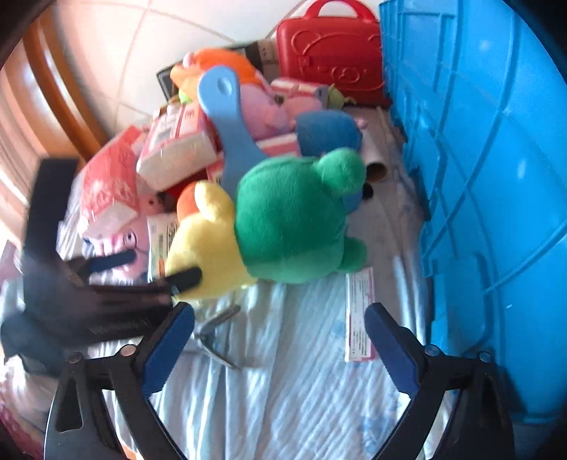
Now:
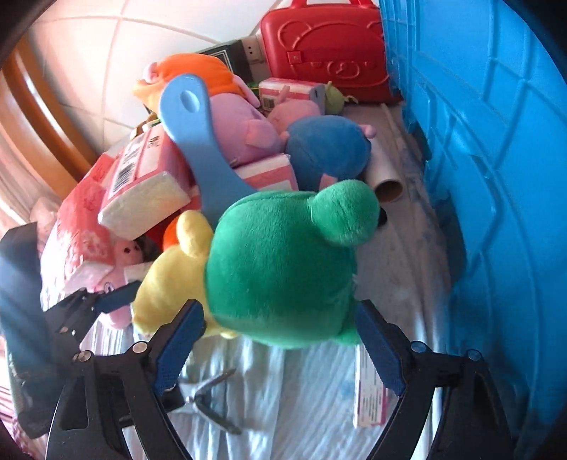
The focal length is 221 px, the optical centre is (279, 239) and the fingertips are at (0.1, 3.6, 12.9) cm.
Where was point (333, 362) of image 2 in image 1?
[326, 303]
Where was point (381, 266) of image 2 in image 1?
[367, 229]
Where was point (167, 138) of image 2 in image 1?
[201, 112]
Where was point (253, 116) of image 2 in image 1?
[270, 104]
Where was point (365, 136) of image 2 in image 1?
[358, 127]
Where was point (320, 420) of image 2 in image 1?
[315, 359]
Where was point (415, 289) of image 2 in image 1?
[396, 248]
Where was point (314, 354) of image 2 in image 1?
[311, 295]
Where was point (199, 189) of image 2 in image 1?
[224, 154]
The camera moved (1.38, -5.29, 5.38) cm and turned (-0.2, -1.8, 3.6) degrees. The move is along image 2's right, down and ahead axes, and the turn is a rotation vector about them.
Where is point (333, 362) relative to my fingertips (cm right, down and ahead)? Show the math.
Match in image 1: (326, 303)
Lens distortion: too large to triangulate
Depth by eye ≈ 19.1 cm
Right of the camera ≈ 5.4 cm
Down from the camera ≈ 12.3 cm
From the fingertips = (right, down, depth) − fingertips = (5.4, 12.3, 19.1) − (0.1, 3.6, 12.9) = (5.3, 8.7, 6.2) cm
Would closing now pinch that exact spot? no
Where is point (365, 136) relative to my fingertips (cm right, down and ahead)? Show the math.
Match in image 1: (358, 127)
Lens distortion: too large to triangulate
Depth by eye ≈ 21.6 cm
Right of the camera ≈ 9.7 cm
Down from the camera ≈ -11.6 cm
From the fingertips = (right, down, depth) − fingertips = (9.7, -11.6, 21.6) − (0.1, 3.6, 12.9) = (9.6, -15.2, 8.7) cm
Would closing now pinch that exact spot? no
